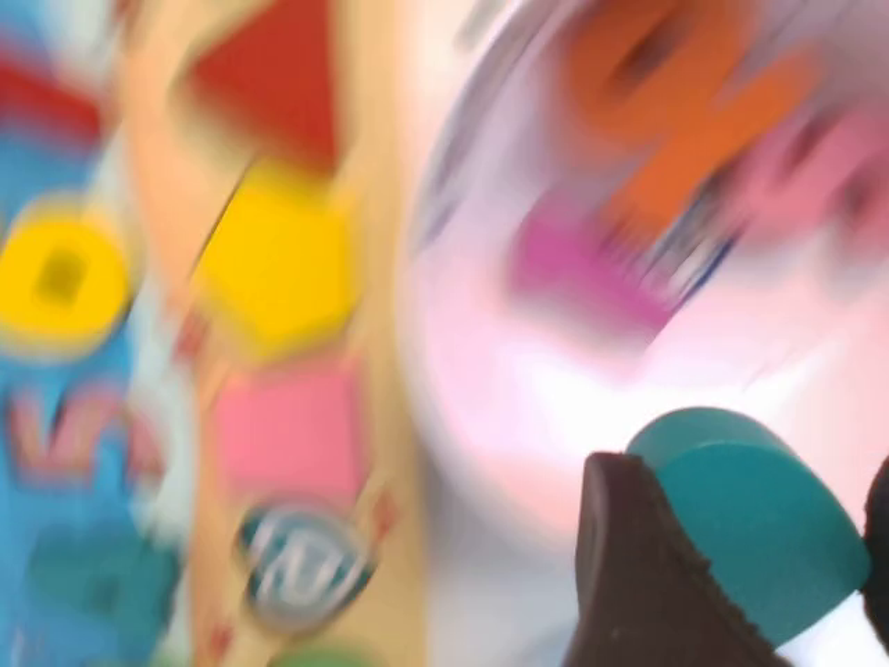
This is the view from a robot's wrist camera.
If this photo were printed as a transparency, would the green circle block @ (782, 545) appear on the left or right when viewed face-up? right
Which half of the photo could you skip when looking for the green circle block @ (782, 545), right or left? left
